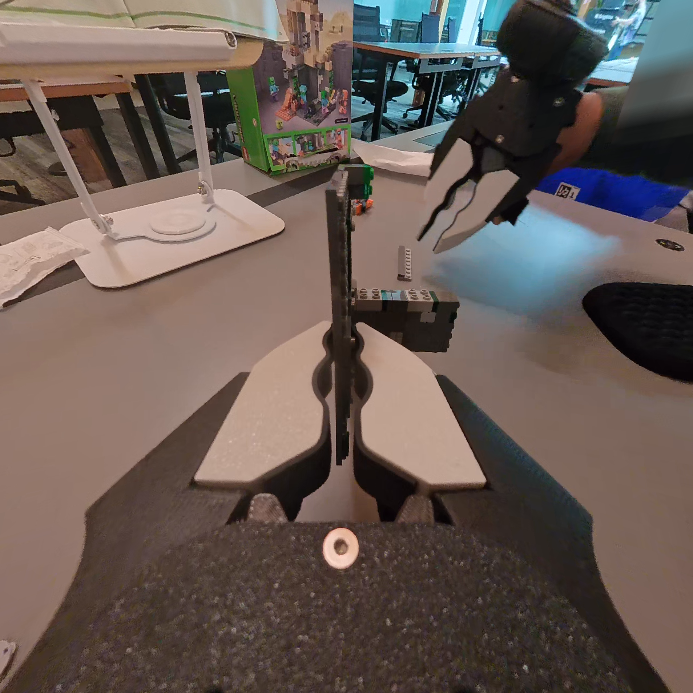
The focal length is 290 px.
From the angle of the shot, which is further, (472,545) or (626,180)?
(626,180)

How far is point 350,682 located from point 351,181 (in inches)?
5.09

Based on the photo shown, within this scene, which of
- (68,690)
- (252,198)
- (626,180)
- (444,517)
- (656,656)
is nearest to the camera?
(68,690)

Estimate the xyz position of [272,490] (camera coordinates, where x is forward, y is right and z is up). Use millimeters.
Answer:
(64, -16, -31)

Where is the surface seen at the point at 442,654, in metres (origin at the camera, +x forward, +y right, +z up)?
(0.039, 0.013, -0.041)

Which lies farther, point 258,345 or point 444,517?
point 258,345

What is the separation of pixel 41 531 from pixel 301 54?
621 mm

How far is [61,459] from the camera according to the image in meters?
0.179

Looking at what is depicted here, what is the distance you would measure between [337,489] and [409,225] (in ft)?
1.215

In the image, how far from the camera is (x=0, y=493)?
0.539 feet

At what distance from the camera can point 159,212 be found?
0.388m

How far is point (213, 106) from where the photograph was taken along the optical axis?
6.308 ft

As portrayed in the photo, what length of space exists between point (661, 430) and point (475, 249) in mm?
264

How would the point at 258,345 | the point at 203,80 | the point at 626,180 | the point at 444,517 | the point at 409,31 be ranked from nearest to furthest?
1. the point at 444,517
2. the point at 258,345
3. the point at 626,180
4. the point at 203,80
5. the point at 409,31

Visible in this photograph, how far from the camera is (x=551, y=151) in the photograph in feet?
0.791

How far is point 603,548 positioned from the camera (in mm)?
168

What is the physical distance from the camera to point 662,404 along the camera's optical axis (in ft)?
0.787

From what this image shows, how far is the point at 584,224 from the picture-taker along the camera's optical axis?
0.470 meters

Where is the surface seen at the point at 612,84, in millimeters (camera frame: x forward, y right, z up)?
(1763, 1600, 1576)

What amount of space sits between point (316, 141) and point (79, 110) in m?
1.288

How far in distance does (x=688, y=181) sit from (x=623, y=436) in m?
0.250

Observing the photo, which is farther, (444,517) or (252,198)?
(252,198)

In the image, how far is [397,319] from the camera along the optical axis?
196 mm
